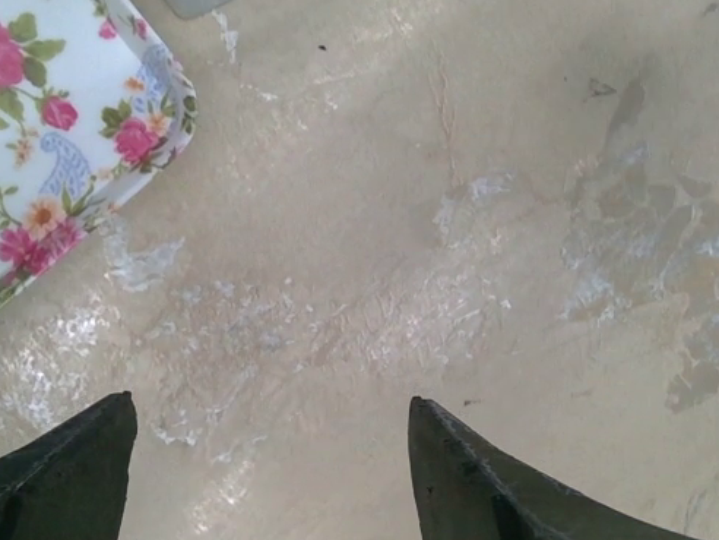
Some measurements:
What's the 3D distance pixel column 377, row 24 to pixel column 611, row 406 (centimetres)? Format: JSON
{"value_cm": 22.3}
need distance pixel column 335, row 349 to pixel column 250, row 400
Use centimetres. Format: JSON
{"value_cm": 4.6}
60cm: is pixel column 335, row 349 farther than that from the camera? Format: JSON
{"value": false}
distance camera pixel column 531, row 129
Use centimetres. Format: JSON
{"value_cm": 29.9}
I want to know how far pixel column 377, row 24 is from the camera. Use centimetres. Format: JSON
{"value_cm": 27.3}
